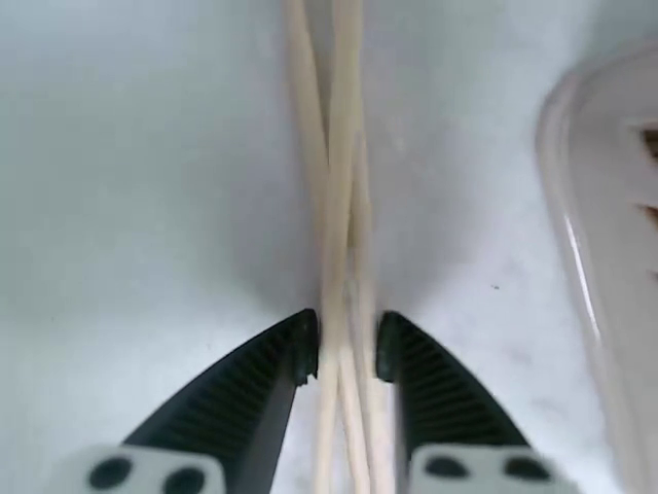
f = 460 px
Is pixel (564, 261) more in the foreground than pixel (448, 408)?

nope

For this image, is pixel (360, 250) less than 8 cm away from the camera?

nope

Straight-line distance, pixel (546, 53) to the chopsticks seen at (339, 206), in centimeters? Reply in plain English.

Around 6.6 cm, point to point.

Judging from the image, how far is pixel (289, 169) from pixel (449, 38), in centimeters? Reply in plain English.

It comes to 5.2 cm.

How far away from the viewer does the chopsticks seen at (339, 206) sit, in centimeters? Reply in plain English.

12.5 cm or so.

camera to pixel (449, 38) distance pls
(Unit: centimeters) Reply in plain English.

The camera is 11.6 cm from pixel (449, 38).

Pixel (360, 250) and pixel (448, 408): distance, in centimeters? Reply in plain English.

5.0 cm or so.

